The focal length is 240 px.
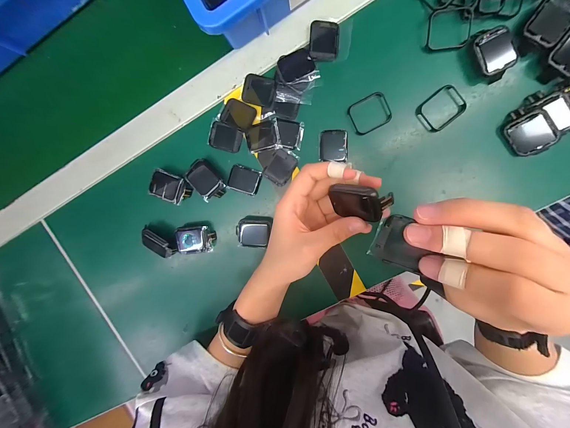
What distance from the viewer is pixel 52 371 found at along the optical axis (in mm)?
422

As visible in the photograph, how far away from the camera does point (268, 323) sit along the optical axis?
272mm

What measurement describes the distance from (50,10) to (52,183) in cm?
20.7

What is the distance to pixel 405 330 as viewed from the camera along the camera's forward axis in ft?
1.052

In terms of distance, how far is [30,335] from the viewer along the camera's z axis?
1.321ft

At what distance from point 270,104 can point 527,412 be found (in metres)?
0.399

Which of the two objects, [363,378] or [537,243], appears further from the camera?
[363,378]

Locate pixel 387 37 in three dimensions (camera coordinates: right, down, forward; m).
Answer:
(0.115, -0.198, 0.273)

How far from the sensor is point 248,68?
0.950 ft

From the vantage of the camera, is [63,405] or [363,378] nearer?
[363,378]

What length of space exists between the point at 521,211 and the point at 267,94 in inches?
10.24

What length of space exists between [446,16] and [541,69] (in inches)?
4.65

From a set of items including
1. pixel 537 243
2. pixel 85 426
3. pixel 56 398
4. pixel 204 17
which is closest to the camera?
pixel 537 243

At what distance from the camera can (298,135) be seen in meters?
0.294

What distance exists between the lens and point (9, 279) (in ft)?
1.250

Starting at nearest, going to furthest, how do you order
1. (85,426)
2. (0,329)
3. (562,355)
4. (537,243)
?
1. (537,243)
2. (562,355)
3. (0,329)
4. (85,426)

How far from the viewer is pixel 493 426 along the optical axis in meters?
0.214

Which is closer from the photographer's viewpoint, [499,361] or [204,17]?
[204,17]

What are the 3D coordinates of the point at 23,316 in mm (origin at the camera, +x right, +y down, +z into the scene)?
(-422, 165, 393)

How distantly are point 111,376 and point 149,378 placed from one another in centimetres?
30.2

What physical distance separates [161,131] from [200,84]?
85 millimetres

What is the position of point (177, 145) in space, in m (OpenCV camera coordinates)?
(-0.138, -0.088, 0.312)

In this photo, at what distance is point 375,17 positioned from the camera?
0.878 feet
